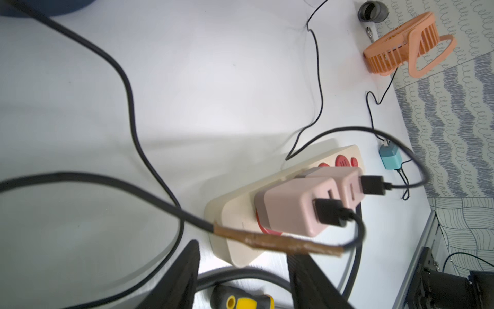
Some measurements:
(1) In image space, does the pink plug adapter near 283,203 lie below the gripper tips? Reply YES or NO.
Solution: NO
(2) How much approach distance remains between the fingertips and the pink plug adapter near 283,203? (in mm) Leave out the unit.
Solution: 19
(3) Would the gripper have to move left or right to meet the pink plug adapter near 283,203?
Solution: right
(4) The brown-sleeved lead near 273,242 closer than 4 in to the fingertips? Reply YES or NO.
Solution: YES
